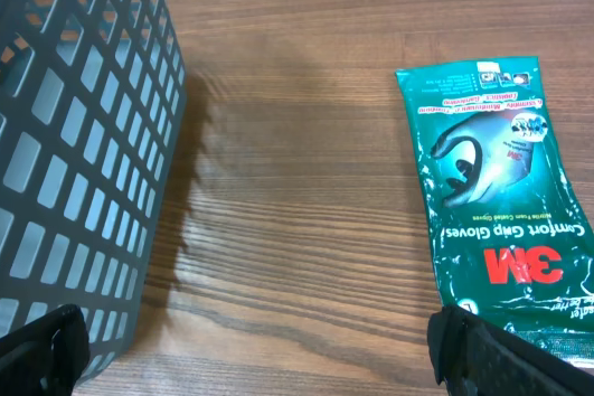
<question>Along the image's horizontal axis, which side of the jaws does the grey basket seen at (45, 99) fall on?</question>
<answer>Left</answer>
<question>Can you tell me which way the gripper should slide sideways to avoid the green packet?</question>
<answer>Left</answer>
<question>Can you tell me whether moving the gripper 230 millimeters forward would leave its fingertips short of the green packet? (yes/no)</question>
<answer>No</answer>
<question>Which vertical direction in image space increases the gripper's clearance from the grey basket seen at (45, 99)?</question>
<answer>Down</answer>
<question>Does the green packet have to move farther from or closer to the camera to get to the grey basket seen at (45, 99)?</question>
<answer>Closer</answer>
